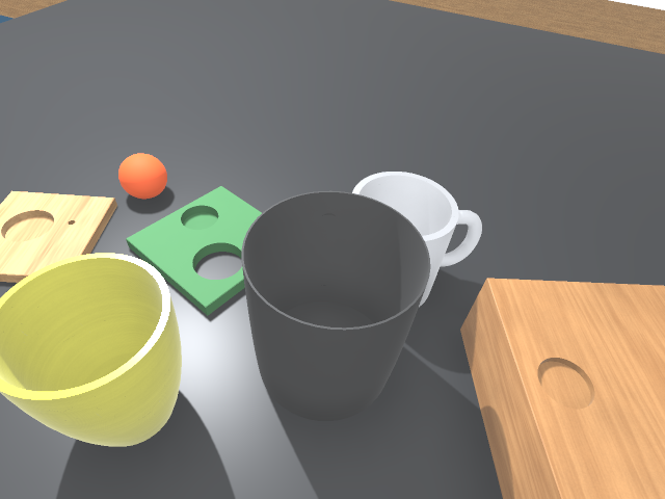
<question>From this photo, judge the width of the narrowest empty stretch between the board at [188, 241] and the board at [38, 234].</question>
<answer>3 cm.</answer>
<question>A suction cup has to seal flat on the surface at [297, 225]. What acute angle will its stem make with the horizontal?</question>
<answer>0°.</answer>
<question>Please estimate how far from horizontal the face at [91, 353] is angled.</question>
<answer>77°.</answer>
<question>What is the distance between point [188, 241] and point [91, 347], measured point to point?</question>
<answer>12 cm.</answer>
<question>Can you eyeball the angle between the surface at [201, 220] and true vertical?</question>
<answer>90°.</answer>
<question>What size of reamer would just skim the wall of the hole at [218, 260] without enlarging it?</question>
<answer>4 cm.</answer>
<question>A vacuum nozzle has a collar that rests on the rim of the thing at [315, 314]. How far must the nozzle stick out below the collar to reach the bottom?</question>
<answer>10 cm.</answer>
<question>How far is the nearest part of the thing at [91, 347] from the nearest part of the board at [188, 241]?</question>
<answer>5 cm.</answer>
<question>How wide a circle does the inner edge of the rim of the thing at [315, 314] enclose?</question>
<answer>9 cm.</answer>
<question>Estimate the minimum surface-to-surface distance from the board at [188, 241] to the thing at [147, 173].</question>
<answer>3 cm.</answer>
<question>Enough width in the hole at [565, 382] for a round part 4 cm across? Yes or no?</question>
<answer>No.</answer>
